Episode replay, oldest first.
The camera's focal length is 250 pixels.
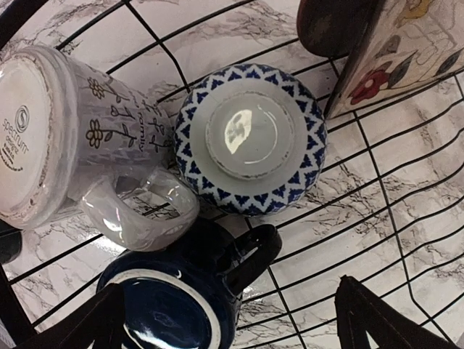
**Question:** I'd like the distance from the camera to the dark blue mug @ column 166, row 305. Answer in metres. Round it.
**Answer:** 0.11 m

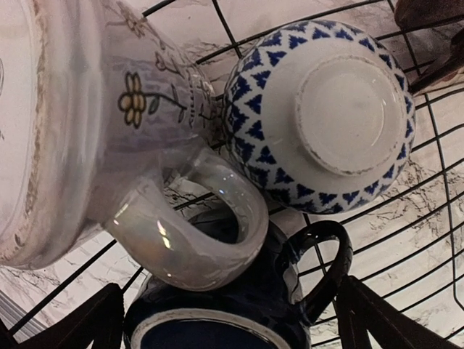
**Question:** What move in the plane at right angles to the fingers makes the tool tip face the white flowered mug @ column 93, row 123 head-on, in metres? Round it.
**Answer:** 0.02 m to the left, then 0.08 m up

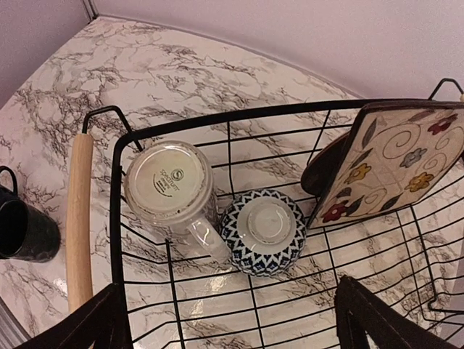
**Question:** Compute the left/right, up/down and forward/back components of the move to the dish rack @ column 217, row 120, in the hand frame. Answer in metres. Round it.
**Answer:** 0.01 m to the left, then 0.03 m up, then 0.18 m forward

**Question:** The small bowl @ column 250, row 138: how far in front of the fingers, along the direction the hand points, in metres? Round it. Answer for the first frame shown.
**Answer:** 0.07 m

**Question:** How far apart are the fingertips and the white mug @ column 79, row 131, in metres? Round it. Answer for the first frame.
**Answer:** 0.09 m

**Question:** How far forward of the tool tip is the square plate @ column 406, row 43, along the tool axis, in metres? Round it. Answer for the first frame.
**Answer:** 0.06 m

